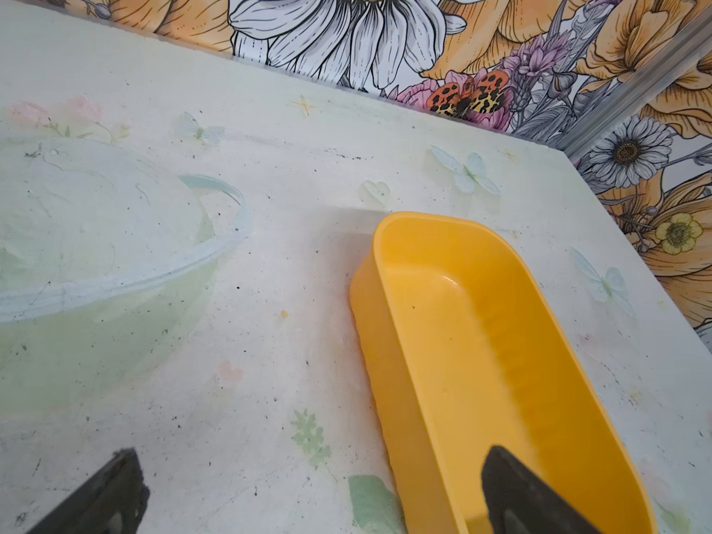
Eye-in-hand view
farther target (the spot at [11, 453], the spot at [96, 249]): The spot at [96, 249].
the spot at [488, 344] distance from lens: 34.8 cm.
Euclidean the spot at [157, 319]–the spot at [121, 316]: 2.2 cm.
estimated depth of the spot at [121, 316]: 21.0 cm.
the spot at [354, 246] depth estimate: 34.2 cm.
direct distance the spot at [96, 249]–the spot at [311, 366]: 17.1 cm.
